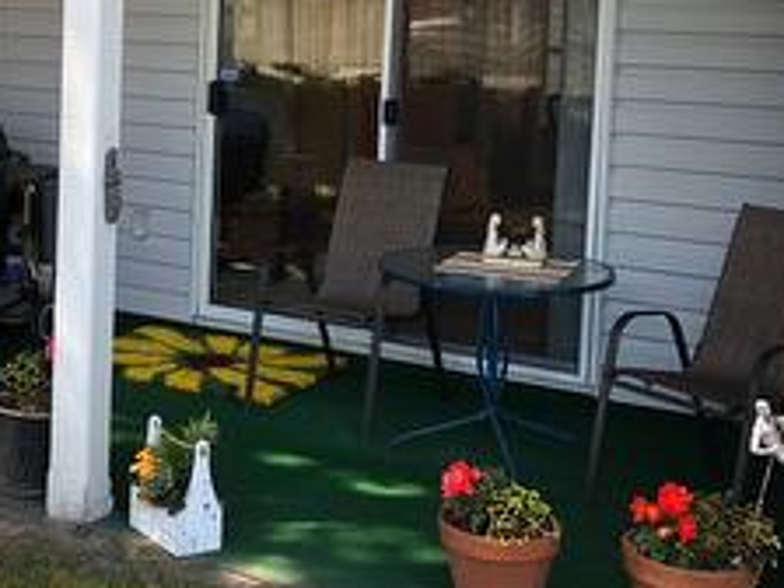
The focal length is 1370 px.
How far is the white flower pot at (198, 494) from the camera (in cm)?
338.7
